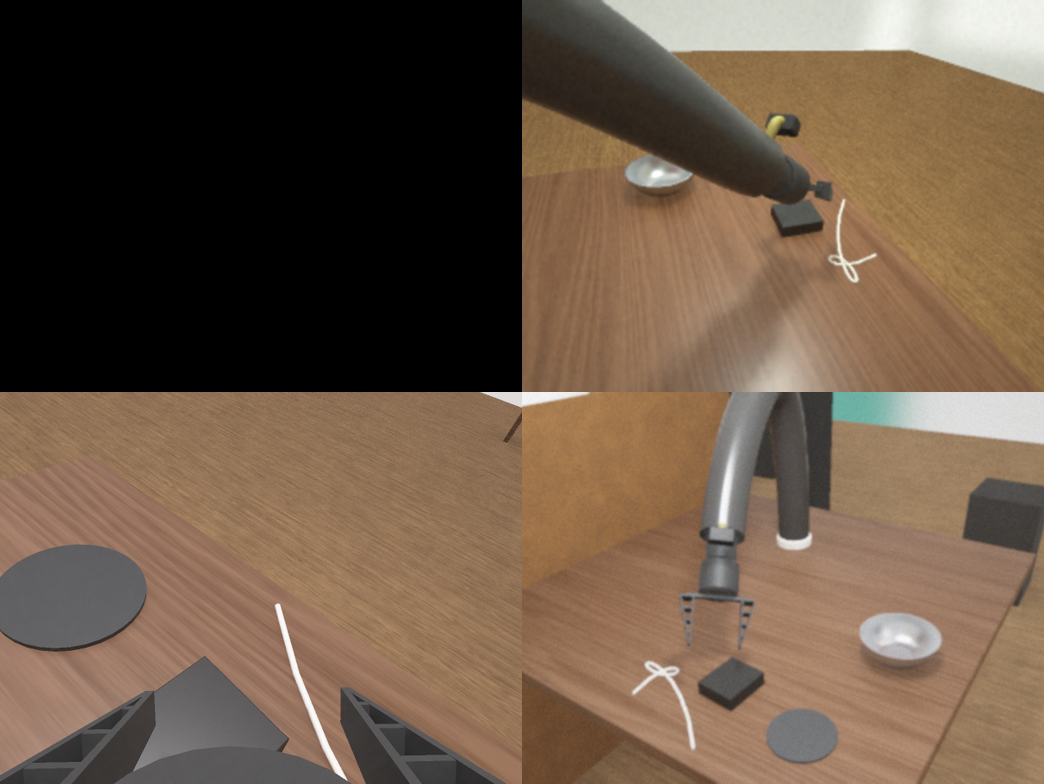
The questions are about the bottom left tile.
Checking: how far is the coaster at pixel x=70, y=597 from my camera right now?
0.27 m
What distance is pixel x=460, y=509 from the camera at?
1.82 m
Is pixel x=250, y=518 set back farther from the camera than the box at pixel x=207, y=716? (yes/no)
Yes
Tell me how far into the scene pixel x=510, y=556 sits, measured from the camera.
1.61 m
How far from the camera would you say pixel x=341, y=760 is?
0.23 m
